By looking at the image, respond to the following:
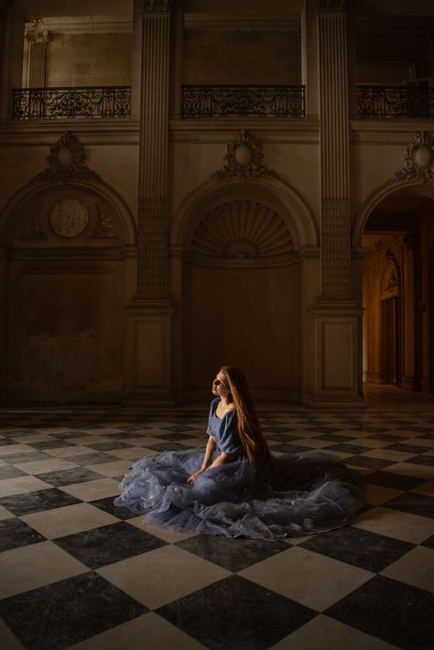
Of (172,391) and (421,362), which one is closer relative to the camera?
(172,391)

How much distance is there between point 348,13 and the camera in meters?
9.98

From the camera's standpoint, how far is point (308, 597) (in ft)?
6.57

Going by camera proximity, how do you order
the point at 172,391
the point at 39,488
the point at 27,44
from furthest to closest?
the point at 27,44 → the point at 172,391 → the point at 39,488

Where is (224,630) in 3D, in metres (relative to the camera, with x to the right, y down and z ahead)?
(0.03, 1.12, 1.75)

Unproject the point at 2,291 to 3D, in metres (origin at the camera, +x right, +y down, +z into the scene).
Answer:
(-4.48, -0.70, 9.93)

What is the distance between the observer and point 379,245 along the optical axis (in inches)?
668

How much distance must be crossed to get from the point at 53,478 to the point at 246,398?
6.21 feet

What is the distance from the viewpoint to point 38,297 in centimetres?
1033

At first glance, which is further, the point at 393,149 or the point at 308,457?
the point at 393,149

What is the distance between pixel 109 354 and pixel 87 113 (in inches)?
204

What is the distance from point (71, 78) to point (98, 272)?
19.9 ft

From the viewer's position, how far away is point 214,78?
12.7 m

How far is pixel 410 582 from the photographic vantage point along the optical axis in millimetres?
2139

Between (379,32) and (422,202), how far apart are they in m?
4.50

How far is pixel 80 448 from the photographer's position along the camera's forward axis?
204 inches

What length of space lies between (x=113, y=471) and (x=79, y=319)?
6.63 m

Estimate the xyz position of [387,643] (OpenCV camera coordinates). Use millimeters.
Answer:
(602, 1122, 1678)

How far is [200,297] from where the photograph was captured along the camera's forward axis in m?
10.8

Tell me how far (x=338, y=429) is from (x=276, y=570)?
183 inches

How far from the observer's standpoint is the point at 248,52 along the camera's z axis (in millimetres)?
12648

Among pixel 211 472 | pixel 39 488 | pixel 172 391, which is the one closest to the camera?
pixel 211 472

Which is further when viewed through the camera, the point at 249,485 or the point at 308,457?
the point at 308,457
